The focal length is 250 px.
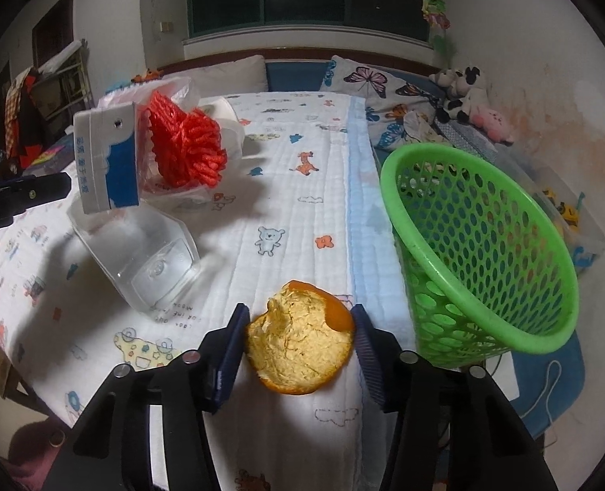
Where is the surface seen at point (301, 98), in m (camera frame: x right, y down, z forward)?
(-0.002, -0.327, 0.474)

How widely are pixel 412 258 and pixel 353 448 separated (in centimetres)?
12.3

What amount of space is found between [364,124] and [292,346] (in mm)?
349

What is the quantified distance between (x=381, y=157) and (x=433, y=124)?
43.5 cm

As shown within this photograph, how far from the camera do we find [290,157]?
0.26 metres

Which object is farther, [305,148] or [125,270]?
[305,148]

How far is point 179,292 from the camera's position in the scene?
0.14m

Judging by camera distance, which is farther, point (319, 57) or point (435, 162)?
point (319, 57)

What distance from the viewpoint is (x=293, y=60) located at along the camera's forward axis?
107.4cm

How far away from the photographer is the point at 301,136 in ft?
0.98

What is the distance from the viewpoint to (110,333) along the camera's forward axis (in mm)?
113

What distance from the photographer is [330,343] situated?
0.346ft

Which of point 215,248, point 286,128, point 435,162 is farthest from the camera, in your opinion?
point 286,128

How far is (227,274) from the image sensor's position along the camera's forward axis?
15.0 centimetres

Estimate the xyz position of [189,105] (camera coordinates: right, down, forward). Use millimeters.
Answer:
(-111, -138, 194)

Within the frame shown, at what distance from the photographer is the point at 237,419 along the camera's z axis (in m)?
0.09

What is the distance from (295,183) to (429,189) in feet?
0.64
